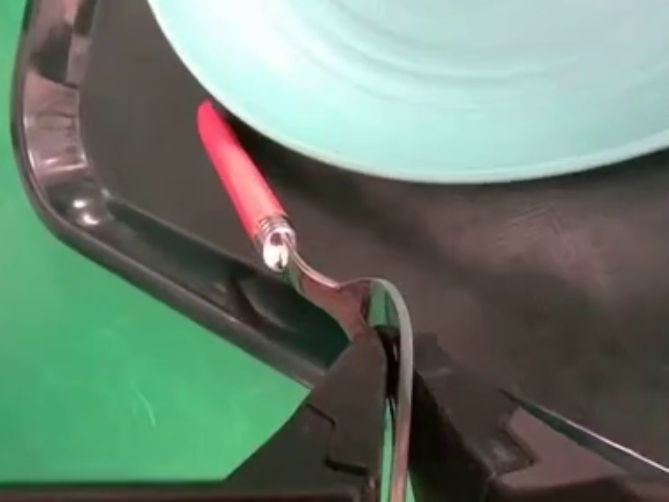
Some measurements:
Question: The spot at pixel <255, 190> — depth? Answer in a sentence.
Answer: I'd say 172 millimeters.

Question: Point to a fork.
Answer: <251, 202>

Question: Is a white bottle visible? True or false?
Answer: false

